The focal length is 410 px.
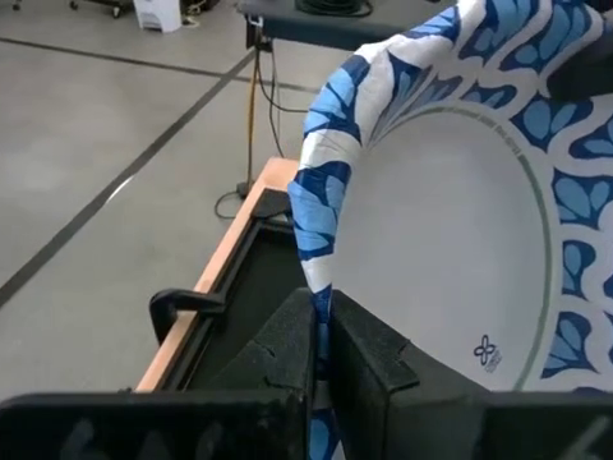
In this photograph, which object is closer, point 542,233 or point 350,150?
point 350,150

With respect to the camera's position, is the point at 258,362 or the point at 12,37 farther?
the point at 12,37

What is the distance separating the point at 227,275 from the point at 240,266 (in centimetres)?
2.1

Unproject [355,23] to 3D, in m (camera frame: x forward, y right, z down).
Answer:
(0.738, 0.086, -0.364)

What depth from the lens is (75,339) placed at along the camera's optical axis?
130.2 cm

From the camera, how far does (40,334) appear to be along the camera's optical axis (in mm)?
1313

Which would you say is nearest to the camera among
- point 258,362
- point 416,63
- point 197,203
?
point 258,362

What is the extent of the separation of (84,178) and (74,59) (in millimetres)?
1554

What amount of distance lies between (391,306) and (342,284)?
0.026 metres

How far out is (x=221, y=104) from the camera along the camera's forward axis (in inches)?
99.68

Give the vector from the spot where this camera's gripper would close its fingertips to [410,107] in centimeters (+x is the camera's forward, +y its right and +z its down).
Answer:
(2.7, 3.1, -6.0)

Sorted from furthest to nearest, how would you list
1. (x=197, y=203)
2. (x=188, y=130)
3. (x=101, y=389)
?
(x=188, y=130), (x=197, y=203), (x=101, y=389)

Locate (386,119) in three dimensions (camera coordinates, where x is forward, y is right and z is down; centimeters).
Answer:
(12.5, 2.4, -3.3)

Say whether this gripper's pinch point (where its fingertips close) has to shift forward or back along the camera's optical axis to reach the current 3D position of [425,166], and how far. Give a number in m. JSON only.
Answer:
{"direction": "forward", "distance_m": 0.042}

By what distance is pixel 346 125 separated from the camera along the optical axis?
10.1 cm

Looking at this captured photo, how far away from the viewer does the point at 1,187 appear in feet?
6.123

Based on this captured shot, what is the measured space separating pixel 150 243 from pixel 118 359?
52.4 centimetres

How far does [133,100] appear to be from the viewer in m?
2.546

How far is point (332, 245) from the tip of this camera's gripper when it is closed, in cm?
2.2

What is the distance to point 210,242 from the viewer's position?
166.2cm

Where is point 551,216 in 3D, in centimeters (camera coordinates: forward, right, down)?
(18.0, 10.3, -0.6)

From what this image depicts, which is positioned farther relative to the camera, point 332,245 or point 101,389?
point 101,389

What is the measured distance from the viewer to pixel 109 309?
1392 mm

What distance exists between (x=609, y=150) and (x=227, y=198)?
177.5 centimetres

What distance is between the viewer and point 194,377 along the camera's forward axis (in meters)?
0.393

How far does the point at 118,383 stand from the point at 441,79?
1.323 m

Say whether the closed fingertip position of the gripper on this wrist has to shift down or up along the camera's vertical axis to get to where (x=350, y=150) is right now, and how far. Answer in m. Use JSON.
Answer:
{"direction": "up", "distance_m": 0.039}
